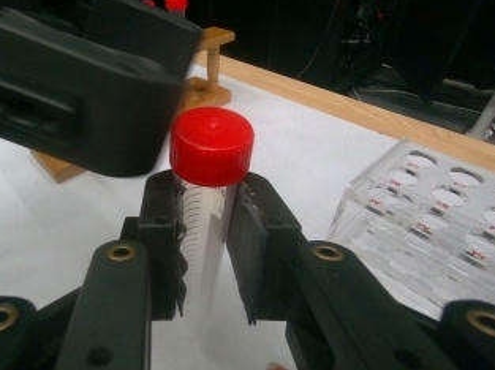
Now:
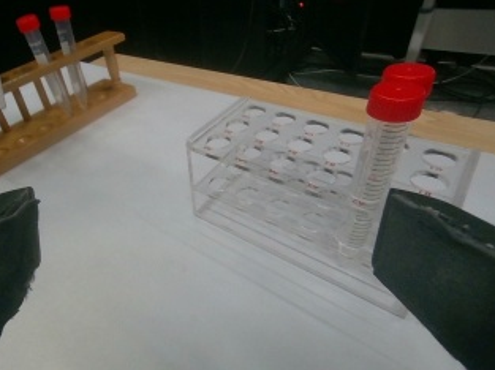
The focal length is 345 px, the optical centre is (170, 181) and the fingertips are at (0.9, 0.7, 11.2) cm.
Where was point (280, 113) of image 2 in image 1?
[456, 167]
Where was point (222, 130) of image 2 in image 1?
[385, 179]
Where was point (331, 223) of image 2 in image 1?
out of view
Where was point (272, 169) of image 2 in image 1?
[469, 249]
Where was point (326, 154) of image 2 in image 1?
out of view
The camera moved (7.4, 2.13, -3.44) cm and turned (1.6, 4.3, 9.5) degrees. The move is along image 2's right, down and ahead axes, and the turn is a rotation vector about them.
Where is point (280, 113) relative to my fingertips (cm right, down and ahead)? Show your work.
In image 1: (456, 167)
Lens distortion: small
With the camera's turn undone = (456, 167) rotated by (-1.6, -4.3, -9.5) degrees = (409, 135)
Disparity in x = 409 - 280 = 129 px
Pixels from centre = 409 - 170 = 239 px
Depth = (focal length * move right - pixels from centre * move ahead) / disparity = (345 * 7.4 - 239 * (-3.44)) / 129 = (2553 - (-822.16)) / 129 = 3375.16 / 129 = 26.2 cm
Right of the camera = (x - centre x) * depth / focal length = (280 - 170) * 26.2 / 345 = 8.4 cm
Down from the camera = (y - centre y) * depth / focal length = (113 - 181) * 26.2 / 345 = -5.2 cm
Offset = (right, down, depth) - fingertips = (8.4, -5.2, 26.2) - (0.9, 0.7, 11.2) = (7.5, -5.9, 15.0) cm
Would closing now pinch that exact spot? no
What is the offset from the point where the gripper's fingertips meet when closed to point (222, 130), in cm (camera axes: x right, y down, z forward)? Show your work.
In image 1: (385, 179)
Lens distortion: small
With the camera's turn undone = (385, 179) rotated by (-1.6, -4.3, -9.5) degrees = (348, 157)
Disparity in x = 348 - 222 = 126 px
Pixels from centre = 348 - 170 = 178 px
Depth = (focal length * move right - pixels from centre * move ahead) / disparity = (345 * 7.4 - 178 * (-3.44)) / 126 = (2553 - (-612.32)) / 126 = 3165.32 / 126 = 25.1 cm
Right of the camera = (x - centre x) * depth / focal length = (222 - 170) * 25.1 / 345 = 3.8 cm
Down from the camera = (y - centre y) * depth / focal length = (130 - 181) * 25.1 / 345 = -3.7 cm
Offset = (right, down, depth) - fingertips = (3.8, -3.7, 25.1) - (0.9, 0.7, 11.2) = (2.9, -4.4, 13.9) cm
Would closing now pinch that exact spot? no
